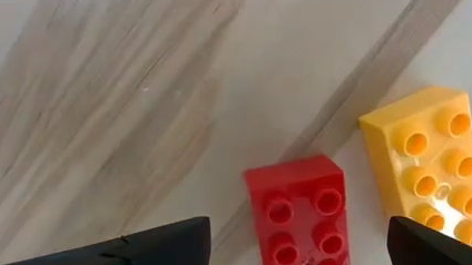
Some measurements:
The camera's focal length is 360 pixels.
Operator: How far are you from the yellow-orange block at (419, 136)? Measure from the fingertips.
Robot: approximately 5.9 centimeters
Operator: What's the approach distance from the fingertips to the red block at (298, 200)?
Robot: approximately 2.1 centimeters
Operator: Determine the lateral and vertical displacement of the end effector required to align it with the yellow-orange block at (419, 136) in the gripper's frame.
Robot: right 4.5 centimeters / up 2.2 centimeters
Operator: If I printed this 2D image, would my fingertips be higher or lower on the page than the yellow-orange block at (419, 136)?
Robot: lower
